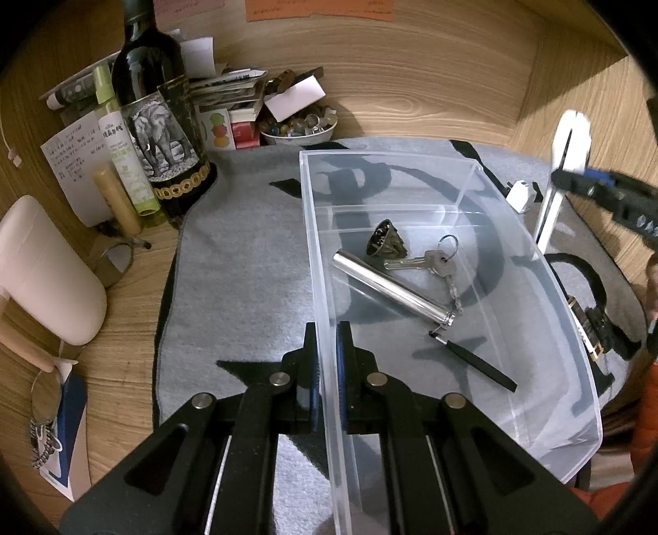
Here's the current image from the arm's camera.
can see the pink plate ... nope
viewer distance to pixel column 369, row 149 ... 12.8 inches
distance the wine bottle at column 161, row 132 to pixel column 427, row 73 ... 15.7 inches
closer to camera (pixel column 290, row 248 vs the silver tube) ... the silver tube
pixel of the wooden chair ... no wooden chair in view
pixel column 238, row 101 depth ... 8.7 inches
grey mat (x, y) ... column 247, row 255
